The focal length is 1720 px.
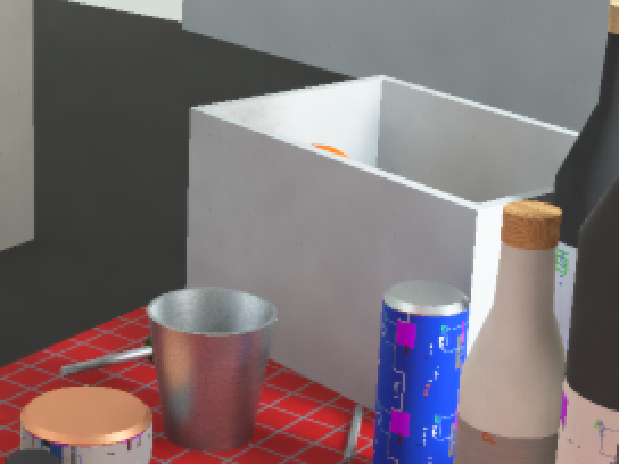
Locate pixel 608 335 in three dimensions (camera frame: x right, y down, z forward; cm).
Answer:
(14.4, 5.0, 84.2)

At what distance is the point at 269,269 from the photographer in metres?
1.267

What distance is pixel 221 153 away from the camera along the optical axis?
1286mm

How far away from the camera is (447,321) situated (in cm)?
103.2

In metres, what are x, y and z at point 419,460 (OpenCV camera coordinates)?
(0.067, 0.140, 1.059)

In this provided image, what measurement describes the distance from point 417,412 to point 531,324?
0.549ft

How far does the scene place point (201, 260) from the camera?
133.1cm

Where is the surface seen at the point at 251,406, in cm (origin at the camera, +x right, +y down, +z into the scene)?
(-3.8, 11.5, 113.4)

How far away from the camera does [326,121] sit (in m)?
1.391

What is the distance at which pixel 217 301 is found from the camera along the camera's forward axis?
1172 millimetres

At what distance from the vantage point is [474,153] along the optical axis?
1.355 m

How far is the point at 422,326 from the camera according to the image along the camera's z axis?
1031 millimetres

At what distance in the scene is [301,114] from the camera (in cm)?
137.1
